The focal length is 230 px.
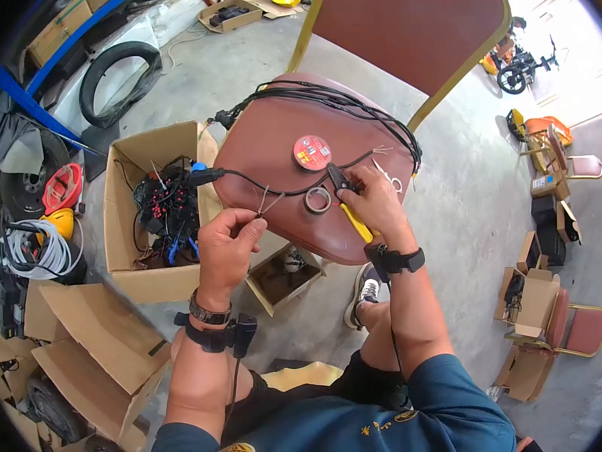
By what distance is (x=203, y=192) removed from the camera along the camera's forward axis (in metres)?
0.57

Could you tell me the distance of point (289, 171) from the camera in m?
0.42

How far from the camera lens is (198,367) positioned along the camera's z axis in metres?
0.26

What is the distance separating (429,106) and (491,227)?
42.59 inches

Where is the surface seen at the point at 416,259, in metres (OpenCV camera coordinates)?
(0.179, 0.052, 0.325)

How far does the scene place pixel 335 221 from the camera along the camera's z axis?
16.60 inches

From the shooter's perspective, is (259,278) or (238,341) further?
(259,278)

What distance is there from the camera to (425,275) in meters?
0.32

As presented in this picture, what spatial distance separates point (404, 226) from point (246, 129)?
35.0 cm

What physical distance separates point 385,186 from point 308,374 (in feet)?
1.75

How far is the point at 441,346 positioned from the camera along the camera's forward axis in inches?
10.68

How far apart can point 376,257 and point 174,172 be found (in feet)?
2.34

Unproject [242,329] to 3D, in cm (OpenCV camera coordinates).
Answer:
(-8.6, 15.1, 30.9)

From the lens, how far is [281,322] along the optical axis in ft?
2.66

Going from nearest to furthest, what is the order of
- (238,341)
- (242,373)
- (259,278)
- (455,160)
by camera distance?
(238,341)
(242,373)
(259,278)
(455,160)

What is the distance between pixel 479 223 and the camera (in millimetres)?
1057

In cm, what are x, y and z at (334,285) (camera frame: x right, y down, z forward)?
(12.9, 22.9, 87.2)

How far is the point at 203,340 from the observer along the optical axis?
0.27m

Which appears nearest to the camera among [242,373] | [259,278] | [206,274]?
[206,274]

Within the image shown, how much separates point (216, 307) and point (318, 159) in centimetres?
30.7

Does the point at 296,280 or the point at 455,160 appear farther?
the point at 455,160

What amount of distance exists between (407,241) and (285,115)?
340 millimetres

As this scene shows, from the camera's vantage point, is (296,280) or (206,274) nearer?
(206,274)
